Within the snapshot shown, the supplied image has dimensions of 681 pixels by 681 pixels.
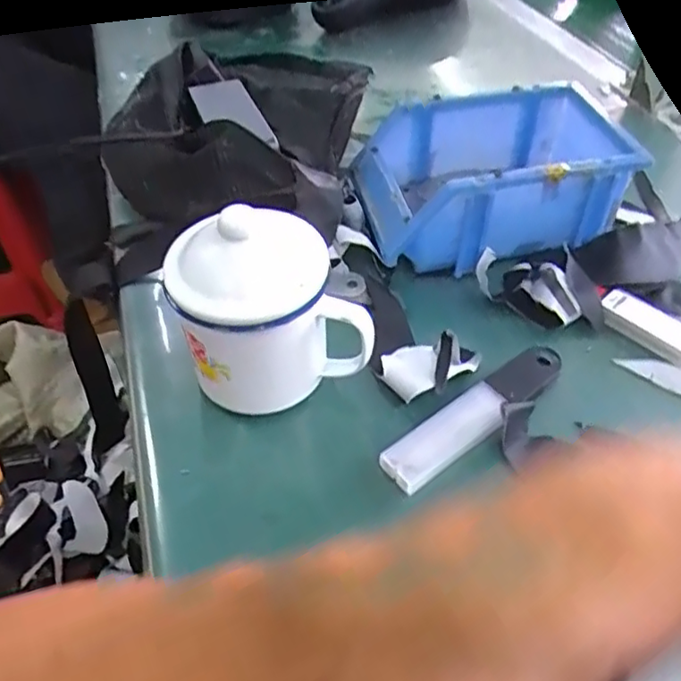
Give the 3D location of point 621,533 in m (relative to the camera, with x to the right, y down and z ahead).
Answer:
(0.053, 0.036, 0.118)

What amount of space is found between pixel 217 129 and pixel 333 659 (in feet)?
1.409

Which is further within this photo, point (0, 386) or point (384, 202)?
point (0, 386)

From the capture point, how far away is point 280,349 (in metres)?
0.334

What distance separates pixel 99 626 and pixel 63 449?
2.051 feet

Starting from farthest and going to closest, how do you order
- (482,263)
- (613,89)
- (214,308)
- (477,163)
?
(613,89)
(477,163)
(482,263)
(214,308)

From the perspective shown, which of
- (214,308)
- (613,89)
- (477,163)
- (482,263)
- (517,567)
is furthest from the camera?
(613,89)

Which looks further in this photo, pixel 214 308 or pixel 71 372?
pixel 71 372

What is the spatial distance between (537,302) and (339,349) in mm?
139

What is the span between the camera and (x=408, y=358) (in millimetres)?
386

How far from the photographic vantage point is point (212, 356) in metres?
0.331

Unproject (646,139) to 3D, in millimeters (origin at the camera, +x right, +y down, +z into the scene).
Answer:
(294, -193, 605)

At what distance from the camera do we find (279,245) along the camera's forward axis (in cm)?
31.4

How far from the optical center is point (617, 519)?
11.9cm

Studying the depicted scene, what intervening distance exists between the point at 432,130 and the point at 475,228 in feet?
0.384

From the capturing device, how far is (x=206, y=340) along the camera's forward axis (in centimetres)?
32.3

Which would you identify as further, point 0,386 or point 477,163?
point 0,386

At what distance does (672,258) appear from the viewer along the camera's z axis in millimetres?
443

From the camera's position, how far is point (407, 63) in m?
0.738

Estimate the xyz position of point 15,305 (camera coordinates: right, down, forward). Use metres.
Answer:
(-0.836, -0.091, 1.622)

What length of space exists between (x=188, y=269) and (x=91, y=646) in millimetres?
182

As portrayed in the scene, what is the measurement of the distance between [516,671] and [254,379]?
0.237 m

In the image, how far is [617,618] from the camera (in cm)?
11.7
